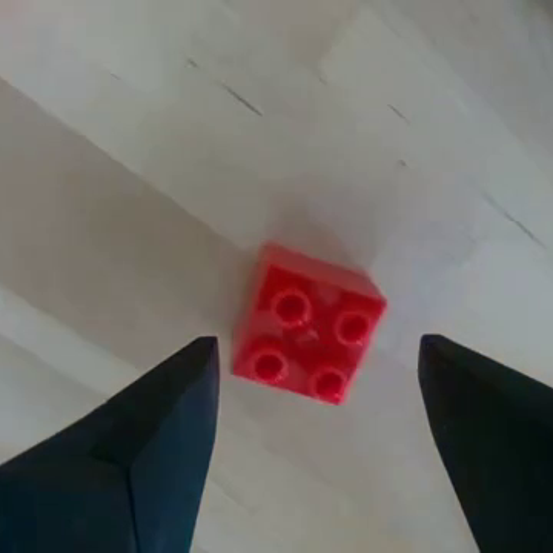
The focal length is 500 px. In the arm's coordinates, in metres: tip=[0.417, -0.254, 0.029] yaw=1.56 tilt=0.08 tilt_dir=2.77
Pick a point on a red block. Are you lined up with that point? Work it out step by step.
Red block: pixel (307, 341)
Spot straight below the gripper: (321, 328)
Gap right in the image ≈ -0.004 m
Gap up in the image ≈ -0.004 m
Image right, in the arm's axes = (cos(yaw), sin(yaw)) = (cos(1.56), sin(1.56)) = (0.011, 1.000)
Image up, in the arm's axes = (-sin(yaw), cos(yaw)) = (-1.000, 0.011)
Move = gap right · image right + gap up · image up = -0.004 · (0.011, 1.000) + (-0.004) · (-1.000, 0.011) = (0.004, -0.004) m
Goal = tip + move = (0.417, -0.254) + (0.004, -0.004) = (0.421, -0.258) m
Length of the move = √(0.004² + (-0.004)²) = 0.006 m
Lined up (within 0.02 m)? 0.006 < 0.02, so yes
